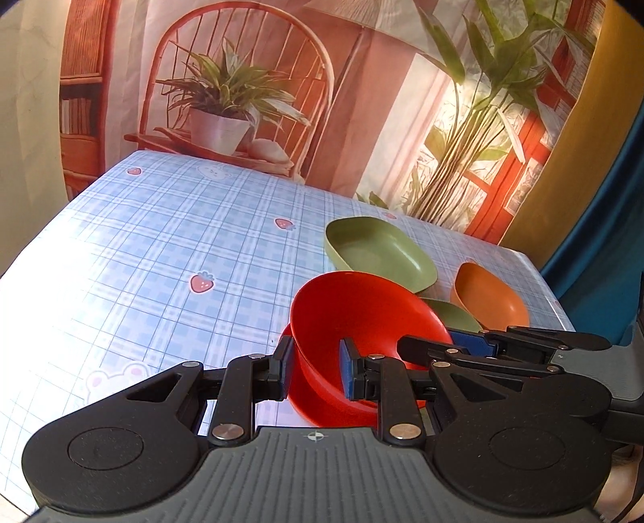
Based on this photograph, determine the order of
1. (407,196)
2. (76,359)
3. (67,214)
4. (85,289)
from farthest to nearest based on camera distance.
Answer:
(407,196) > (67,214) > (85,289) > (76,359)

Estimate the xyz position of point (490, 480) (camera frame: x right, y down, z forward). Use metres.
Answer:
(0.033, 0.040, 0.039)

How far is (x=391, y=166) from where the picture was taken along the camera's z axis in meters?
0.60

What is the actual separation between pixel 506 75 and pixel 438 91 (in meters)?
0.17

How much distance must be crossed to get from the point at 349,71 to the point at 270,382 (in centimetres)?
56.6

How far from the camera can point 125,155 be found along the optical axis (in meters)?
0.62

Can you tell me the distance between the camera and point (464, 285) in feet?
1.41

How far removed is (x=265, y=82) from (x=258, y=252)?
373 millimetres

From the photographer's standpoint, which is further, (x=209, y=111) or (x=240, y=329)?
(x=209, y=111)

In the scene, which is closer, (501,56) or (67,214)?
(67,214)

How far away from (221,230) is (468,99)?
52.9 cm

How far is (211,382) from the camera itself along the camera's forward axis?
8.9cm

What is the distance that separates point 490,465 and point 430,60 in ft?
2.03

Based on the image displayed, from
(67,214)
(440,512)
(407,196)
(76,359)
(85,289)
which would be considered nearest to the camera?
(440,512)

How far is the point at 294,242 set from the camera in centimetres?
39.2

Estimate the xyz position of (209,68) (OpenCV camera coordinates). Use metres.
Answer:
(-0.215, -0.406, 0.481)

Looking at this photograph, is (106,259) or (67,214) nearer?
(106,259)

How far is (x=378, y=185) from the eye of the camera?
0.64 metres

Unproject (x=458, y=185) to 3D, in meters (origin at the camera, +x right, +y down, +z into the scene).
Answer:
(0.320, -0.187, 0.604)

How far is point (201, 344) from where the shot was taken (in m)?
0.25

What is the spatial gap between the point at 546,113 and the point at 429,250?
0.45m

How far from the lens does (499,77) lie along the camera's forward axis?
0.43m

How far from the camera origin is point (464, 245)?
564mm
